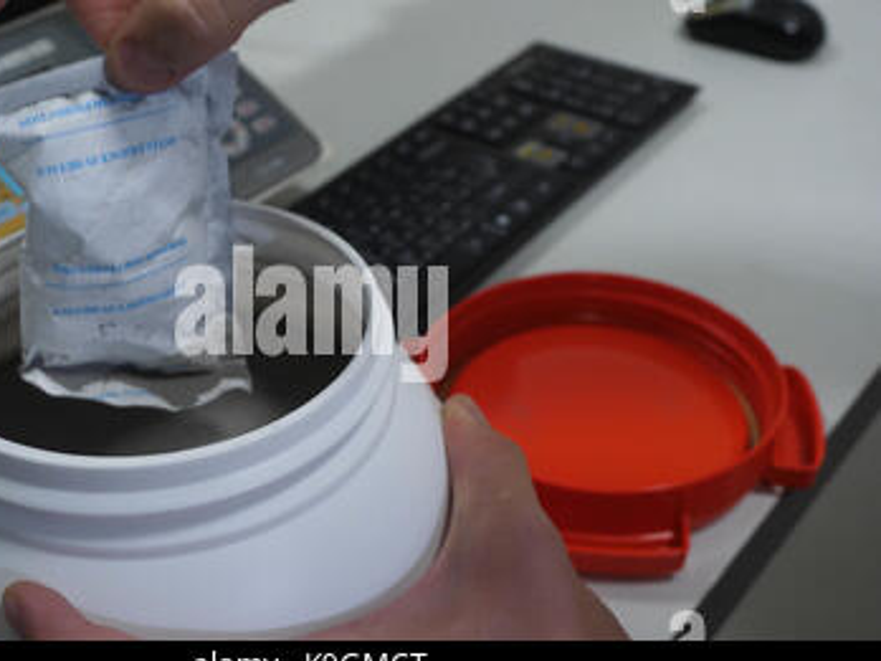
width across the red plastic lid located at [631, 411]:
10.5 cm.
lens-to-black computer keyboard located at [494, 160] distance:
73.8 cm.
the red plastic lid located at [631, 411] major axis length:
14.7 cm.
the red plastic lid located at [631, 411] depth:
60.9 cm.
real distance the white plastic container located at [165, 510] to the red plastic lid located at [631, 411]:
24.8 cm.
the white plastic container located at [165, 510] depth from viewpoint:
41.6 cm.
